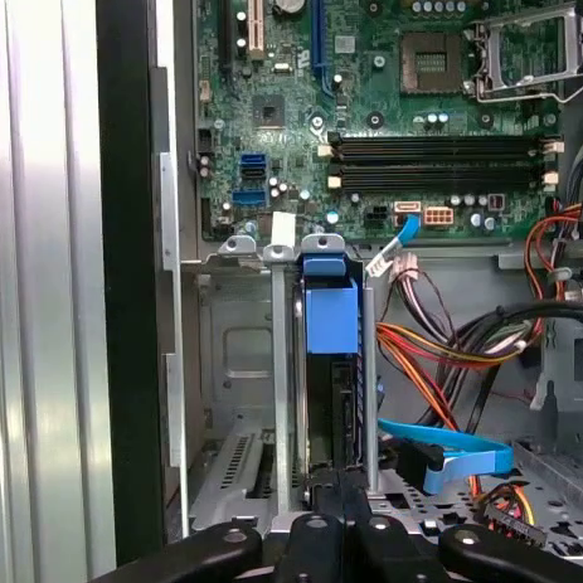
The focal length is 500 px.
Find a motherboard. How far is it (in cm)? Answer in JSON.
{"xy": [354, 116], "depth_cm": 33.3}
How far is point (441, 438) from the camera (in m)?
0.242
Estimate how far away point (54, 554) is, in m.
0.365
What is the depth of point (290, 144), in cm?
33.3
